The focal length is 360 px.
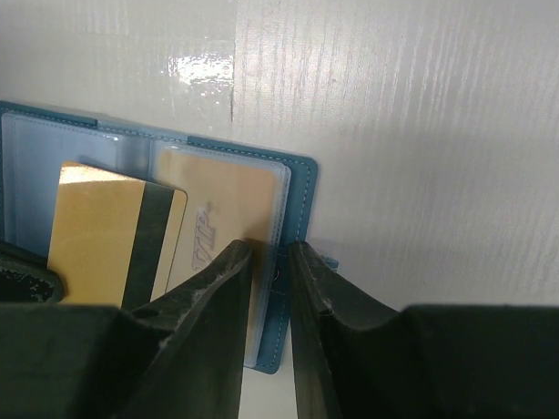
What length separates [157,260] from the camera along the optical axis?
0.162 m

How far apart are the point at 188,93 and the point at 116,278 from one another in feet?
0.295

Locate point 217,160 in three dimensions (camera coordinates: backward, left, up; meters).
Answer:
(-0.153, 0.027, 0.021)

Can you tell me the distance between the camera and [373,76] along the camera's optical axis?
0.137 meters

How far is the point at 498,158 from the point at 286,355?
12.3 centimetres

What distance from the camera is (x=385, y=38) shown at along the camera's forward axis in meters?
0.134

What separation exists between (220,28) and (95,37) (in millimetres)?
58

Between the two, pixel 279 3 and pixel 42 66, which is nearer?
pixel 279 3

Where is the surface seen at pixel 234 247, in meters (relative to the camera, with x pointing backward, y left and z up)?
(-0.132, 0.017, -0.014)

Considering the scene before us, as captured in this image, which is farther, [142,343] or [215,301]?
[215,301]

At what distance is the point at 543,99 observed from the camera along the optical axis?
0.129m

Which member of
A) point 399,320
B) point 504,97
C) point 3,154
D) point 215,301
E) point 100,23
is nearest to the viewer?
point 399,320

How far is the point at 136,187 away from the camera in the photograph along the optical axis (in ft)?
0.506

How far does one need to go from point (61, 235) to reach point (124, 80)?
76mm

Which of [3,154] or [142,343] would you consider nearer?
[142,343]

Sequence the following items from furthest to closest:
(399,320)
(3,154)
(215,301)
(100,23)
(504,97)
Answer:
(3,154), (100,23), (504,97), (215,301), (399,320)

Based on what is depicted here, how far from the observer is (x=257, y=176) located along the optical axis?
0.150 meters

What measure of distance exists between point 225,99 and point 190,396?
120 millimetres

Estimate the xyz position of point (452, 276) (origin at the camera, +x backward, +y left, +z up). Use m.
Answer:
(-0.148, -0.071, -0.028)

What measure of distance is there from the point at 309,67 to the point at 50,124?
0.401 ft

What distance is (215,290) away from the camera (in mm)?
89

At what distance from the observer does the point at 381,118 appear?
0.140 meters

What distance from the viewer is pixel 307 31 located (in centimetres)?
13.8
